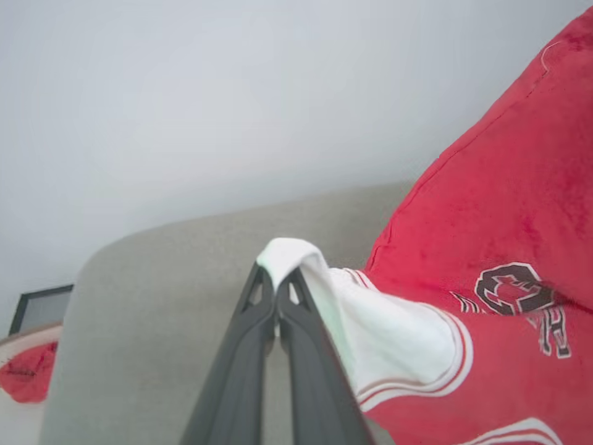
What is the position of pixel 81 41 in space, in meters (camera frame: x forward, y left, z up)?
(0.347, 0.268, 0.227)

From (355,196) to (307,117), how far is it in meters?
0.159

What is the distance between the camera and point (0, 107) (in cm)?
37.9

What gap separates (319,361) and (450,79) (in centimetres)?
55.8

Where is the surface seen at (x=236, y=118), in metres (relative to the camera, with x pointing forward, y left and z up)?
(0.476, 0.097, 0.166)

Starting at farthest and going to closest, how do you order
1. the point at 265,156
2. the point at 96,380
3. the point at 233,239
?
the point at 265,156 > the point at 233,239 > the point at 96,380

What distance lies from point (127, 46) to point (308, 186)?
1.267 feet

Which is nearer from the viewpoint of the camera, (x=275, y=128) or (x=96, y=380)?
(x=96, y=380)

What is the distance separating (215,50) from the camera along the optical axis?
0.391m

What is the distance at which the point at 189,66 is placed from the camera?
0.399 metres

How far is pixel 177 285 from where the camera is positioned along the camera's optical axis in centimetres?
36.7

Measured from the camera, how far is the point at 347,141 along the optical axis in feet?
1.812

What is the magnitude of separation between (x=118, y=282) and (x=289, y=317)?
0.386m

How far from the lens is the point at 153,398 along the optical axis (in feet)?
0.954

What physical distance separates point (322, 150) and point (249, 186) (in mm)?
158

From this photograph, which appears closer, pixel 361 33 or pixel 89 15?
pixel 89 15

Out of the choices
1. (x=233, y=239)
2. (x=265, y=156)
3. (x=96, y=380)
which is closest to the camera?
(x=96, y=380)

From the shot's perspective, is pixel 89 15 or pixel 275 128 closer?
pixel 89 15

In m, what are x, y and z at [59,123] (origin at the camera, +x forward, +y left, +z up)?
(0.417, 0.351, 0.146)

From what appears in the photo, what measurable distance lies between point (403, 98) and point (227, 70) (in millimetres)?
289

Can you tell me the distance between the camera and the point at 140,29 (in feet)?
1.155

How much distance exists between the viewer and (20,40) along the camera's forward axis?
1.081ft

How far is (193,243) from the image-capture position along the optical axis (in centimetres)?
40.8
